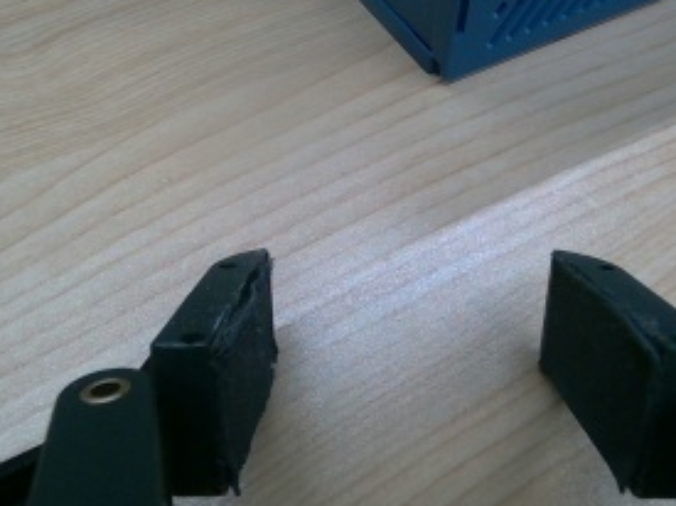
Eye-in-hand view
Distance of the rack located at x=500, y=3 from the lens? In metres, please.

The rack located at x=500, y=3 sits about 0.131 metres away.

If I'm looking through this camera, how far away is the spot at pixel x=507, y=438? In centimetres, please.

Close to 9.7 centimetres.

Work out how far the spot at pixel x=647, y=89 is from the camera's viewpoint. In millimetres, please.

The spot at pixel x=647, y=89 sits about 144 millimetres away.

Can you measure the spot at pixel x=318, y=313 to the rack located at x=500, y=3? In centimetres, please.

Straight line: 8.9 centimetres.

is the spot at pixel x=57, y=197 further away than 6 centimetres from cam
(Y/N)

Y.

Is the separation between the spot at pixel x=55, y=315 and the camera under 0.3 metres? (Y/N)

Y.

